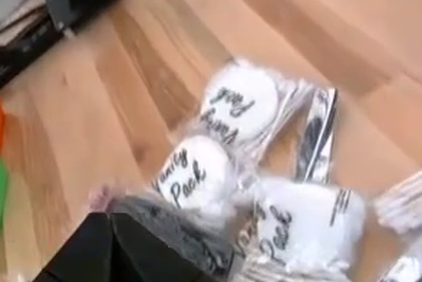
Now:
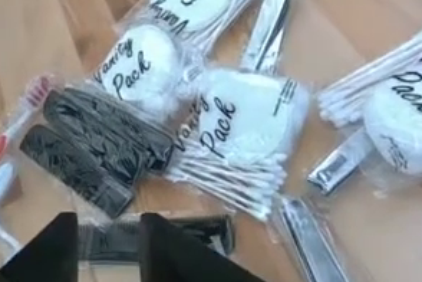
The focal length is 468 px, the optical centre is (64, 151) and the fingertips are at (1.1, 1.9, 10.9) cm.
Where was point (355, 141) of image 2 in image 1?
[419, 250]
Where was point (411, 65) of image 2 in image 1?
out of view
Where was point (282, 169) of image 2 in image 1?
[345, 277]
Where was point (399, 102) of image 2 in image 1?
out of view
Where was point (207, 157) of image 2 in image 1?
[268, 264]
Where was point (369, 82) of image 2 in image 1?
out of view
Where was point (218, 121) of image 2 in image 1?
[276, 229]
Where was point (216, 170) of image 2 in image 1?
[278, 277]
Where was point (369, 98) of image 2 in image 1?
out of view
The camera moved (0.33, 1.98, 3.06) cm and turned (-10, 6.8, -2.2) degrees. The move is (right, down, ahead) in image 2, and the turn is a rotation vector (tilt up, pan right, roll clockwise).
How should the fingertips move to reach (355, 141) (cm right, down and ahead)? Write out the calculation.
Same point in image 1: (419, 250)
Lens distortion: small
Corrected for the turn = (419, 250) rotated by (10, -6.8, 2.2) degrees = (330, 174)
Parallax in y = 174 - 141 = 33 px
Pixels from centre = 174 - 151 = 23 px
Depth = (focal length × move down - pixels from centre × move ahead) / parallax = (468 × 1.98 - 23 × 3.06) / 33 = (926.64 - 70.38) / 33 = 856.26 / 33 = 25.9 cm
Right of the camera = (x - centre x) × depth / focal length = (355 - 64) × 25.9 / 468 = 16.1 cm
Down from the camera = (y - centre y) × depth / focal length = (141 - 151) × 25.9 / 468 = -0.6 cm
From the fingertips = (right, down, depth) - fingertips = (16.1, -0.6, 25.9) - (1.1, 1.9, 10.9) = (15.0, -2.5, 15.0) cm
Between the fingers? no
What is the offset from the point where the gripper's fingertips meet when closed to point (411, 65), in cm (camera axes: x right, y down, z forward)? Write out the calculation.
Same point in image 1: out of view, so can't triangulate
Estimated depth ≈ 25.9 cm
Right of the camera ≈ 19.4 cm
Down from the camera ≈ -4.8 cm
From the fingertips = (right, down, depth) - fingertips = (19.4, -4.8, 25.9) - (1.1, 1.9, 10.9) = (18.3, -6.7, 15.0) cm
Between the fingers? no
